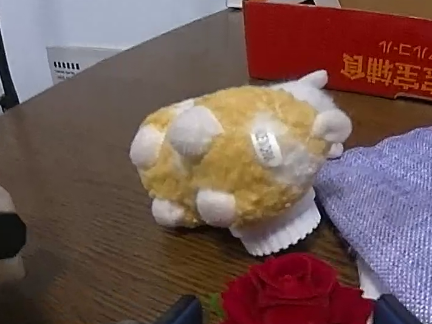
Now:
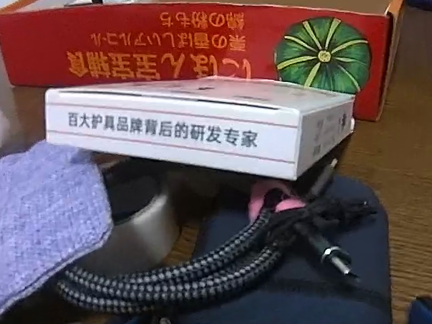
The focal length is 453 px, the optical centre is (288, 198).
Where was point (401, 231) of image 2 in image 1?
out of view
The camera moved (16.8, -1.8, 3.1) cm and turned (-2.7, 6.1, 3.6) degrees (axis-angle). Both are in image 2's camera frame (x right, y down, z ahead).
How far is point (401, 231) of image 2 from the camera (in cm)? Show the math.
Same point in image 1: out of view, so can't triangulate
Depth: about 20.1 cm
